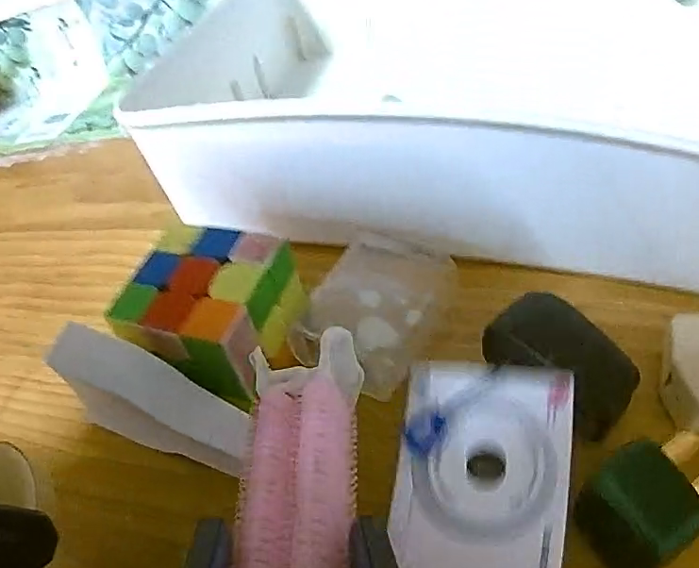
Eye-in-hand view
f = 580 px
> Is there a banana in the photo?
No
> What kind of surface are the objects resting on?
A wooden surface
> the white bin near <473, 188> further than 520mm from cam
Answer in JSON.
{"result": false}
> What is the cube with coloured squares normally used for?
Solving as a puzzle
